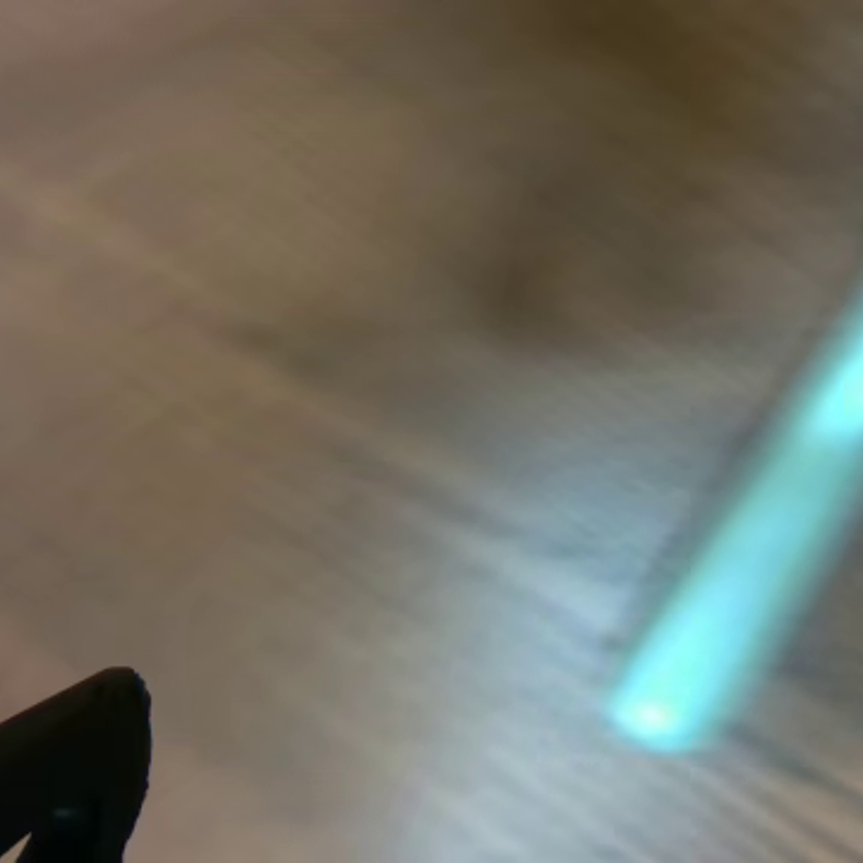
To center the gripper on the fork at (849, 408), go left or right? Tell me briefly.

That's right.

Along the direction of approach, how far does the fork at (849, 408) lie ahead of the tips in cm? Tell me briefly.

The fork at (849, 408): 4.1 cm.

